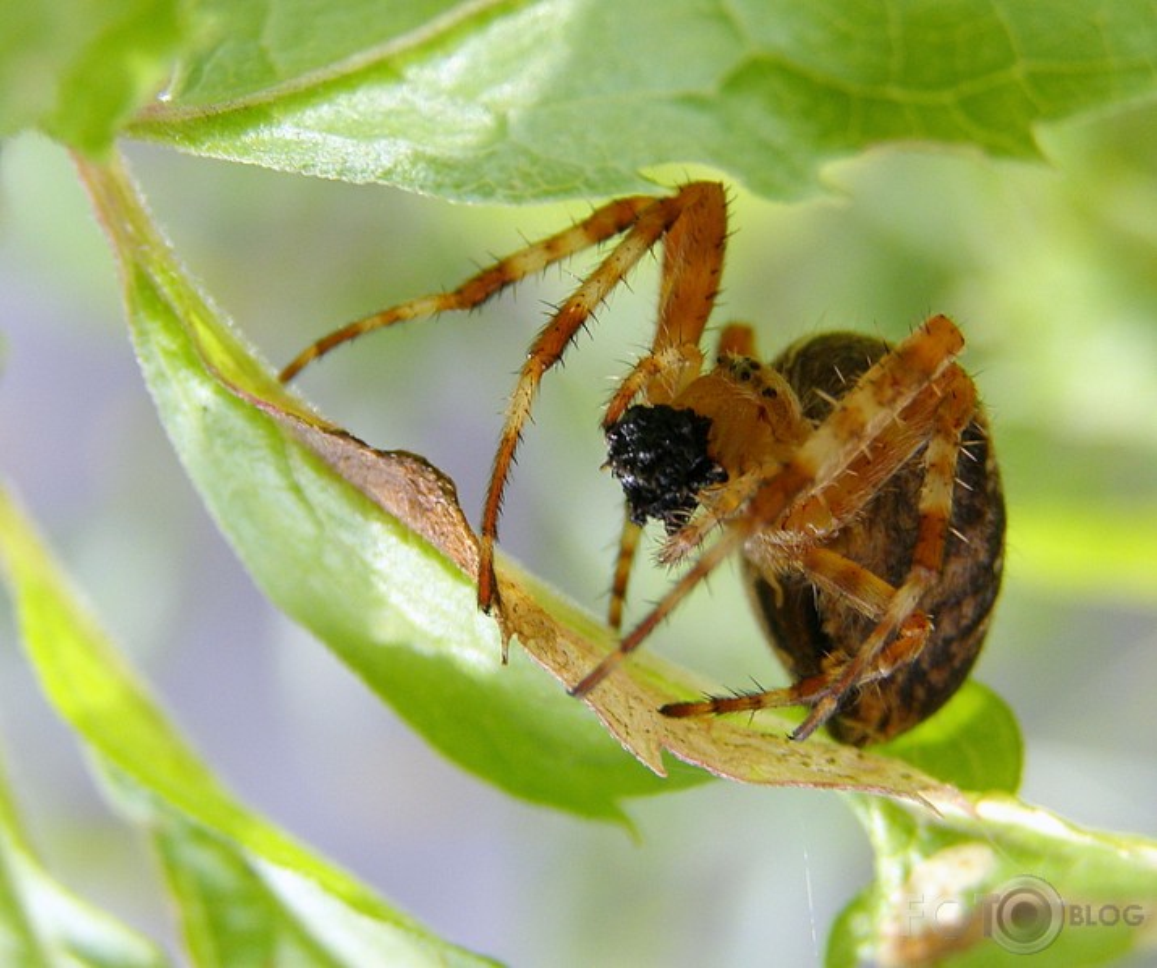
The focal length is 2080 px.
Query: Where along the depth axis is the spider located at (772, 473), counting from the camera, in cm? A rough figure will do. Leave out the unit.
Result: 5
